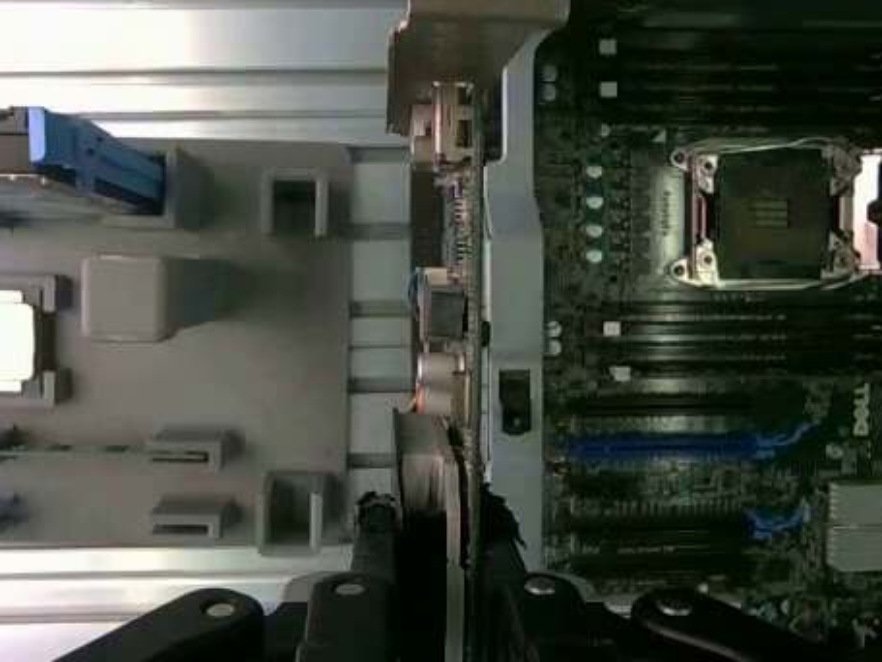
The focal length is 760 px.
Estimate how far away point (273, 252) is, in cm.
38.7
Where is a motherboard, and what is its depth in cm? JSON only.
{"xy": [780, 388], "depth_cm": 38.2}
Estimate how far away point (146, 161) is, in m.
0.323
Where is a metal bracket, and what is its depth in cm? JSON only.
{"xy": [480, 0], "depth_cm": 11.3}
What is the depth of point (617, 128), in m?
0.375
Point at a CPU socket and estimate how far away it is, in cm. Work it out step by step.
Location: (768, 202)
Edges: (689, 213), (852, 213)
Size in the image = 852 − 689 = 163 px
Physical size ≈ 8.1 cm
Distance = focal length × physical size / size in the image = 760 × 8.1 / 163 = 37.8 cm
